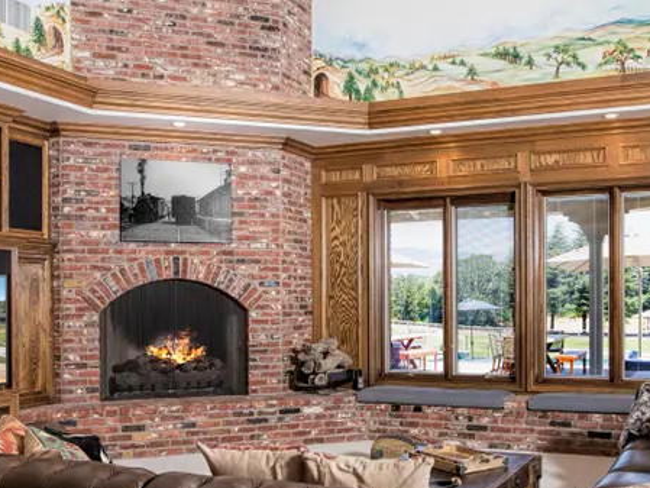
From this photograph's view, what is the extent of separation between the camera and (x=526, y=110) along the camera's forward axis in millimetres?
6531

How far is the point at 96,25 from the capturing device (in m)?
6.80

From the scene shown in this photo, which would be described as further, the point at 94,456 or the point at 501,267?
the point at 501,267

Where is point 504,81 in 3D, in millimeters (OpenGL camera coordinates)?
(1568, 1388, -6852)

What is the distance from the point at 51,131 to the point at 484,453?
4767mm

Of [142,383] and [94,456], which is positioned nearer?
[94,456]

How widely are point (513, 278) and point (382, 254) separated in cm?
132

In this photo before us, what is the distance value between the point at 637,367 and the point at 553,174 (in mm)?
1861

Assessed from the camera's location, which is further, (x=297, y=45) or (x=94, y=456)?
(x=297, y=45)

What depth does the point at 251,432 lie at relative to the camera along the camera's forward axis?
6915mm

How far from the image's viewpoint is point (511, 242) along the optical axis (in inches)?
286

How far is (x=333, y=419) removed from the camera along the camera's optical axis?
712 cm

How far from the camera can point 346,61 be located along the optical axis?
750 centimetres

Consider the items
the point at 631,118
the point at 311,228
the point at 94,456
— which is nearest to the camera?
the point at 94,456

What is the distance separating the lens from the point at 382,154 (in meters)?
7.63

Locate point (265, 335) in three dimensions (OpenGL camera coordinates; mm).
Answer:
(-522, -847, -7274)

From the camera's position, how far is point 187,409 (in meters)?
6.81

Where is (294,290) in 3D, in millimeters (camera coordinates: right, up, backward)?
(-266, -454, -7546)

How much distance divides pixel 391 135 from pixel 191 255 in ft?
6.90

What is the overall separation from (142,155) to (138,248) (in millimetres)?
806

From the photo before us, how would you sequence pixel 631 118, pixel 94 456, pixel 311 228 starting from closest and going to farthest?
pixel 94 456 → pixel 631 118 → pixel 311 228

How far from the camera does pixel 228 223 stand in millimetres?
7257

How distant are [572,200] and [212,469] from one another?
17.4 feet
